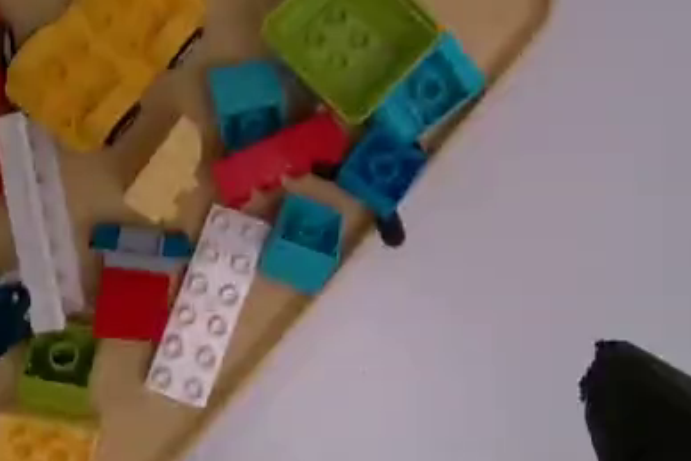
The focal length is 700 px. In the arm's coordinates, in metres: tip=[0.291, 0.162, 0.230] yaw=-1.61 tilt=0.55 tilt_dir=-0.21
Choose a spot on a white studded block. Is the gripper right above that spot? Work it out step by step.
White studded block: pixel (221, 267)
Going straight down, the gripper lands at: (202, 247)
Offset right in the image ≈ 0.010 m
Offset up in the image ≈ -0.011 m
Image right, in the arm's axes = (cos(yaw), sin(yaw)) = (cos(-1.61), sin(-1.61)) = (-0.039, -0.999)
Image up, in the arm's axes = (-sin(yaw), cos(yaw)) = (0.999, -0.039)
Move = offset right × image right + offset up × image up = 0.010 × (-0.039, -0.999) + (-0.011) × (0.999, -0.039) = (-0.011, -0.010) m
Goal = tip + move = (0.291, 0.162) + (-0.011, -0.010) = (0.280, 0.152) m
Distance to move = √((-0.011)² + (-0.010)²) = 0.015 m
Lined up (within 0.02 m)? 0.015 < 0.02, so yes
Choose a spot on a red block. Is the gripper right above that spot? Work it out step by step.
Red block: pixel (134, 298)
Going straight down, the gripper lands at: (202, 247)
Offset right in the image ≈ -0.032 m
Offset up in the image ≈ -0.022 m
Image right, in the arm's axes = (cos(yaw), sin(yaw)) = (cos(-1.61), sin(-1.61)) = (-0.039, -0.999)
Image up, in the arm's axes = (-sin(yaw), cos(yaw)) = (0.999, -0.039)
Move = offset right × image right + offset up × image up = -0.032 × (-0.039, -0.999) + (-0.022) × (0.999, -0.039) = (-0.021, 0.033) m
Goal = tip + move = (0.291, 0.162) + (-0.021, 0.033) = (0.270, 0.195) m
Distance to move = √((-0.021)² + 0.033²) = 0.039 m
Lined up (within 0.02 m)? 0.039 ≥ 0.02, so no
